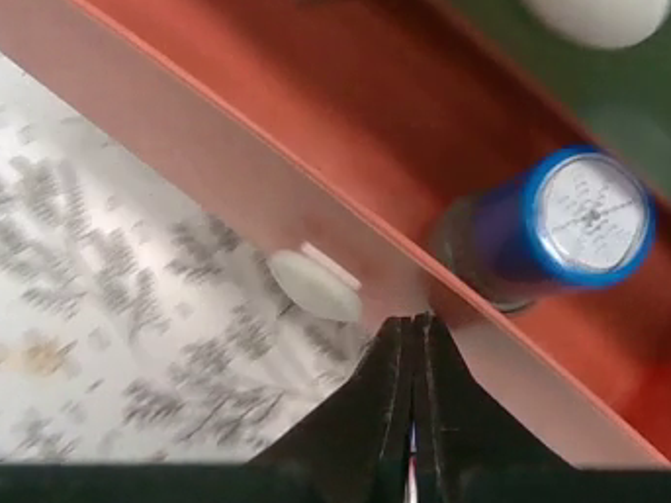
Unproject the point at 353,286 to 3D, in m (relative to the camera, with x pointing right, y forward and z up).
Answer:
(0.004, 0.169, -0.008)

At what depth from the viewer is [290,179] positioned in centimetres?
13.9

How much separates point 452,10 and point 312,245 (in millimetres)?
56

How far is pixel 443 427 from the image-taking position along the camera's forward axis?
0.09 m

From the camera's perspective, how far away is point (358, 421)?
0.304ft

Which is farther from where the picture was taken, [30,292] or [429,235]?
[30,292]

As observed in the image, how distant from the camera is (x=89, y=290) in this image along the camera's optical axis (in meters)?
0.26

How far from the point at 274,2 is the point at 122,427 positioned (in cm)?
13.9

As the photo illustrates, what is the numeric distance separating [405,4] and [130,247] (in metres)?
0.12

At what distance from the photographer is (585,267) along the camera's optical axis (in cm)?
14.4

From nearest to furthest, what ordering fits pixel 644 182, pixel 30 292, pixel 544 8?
pixel 544 8 → pixel 644 182 → pixel 30 292

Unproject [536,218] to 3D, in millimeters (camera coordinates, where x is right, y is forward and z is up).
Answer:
(39, 144, 6)

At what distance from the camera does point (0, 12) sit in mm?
162

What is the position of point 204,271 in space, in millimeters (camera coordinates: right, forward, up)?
(-43, 265, -6)

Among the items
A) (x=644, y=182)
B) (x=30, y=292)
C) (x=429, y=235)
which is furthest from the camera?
(x=30, y=292)

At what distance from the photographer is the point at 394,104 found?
0.21m

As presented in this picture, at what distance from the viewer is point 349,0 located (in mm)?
210

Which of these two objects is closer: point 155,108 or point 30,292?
point 155,108

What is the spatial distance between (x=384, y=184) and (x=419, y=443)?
0.12 m

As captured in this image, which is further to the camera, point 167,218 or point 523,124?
point 167,218

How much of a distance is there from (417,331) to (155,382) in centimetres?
14.5

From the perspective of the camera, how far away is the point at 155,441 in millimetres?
253
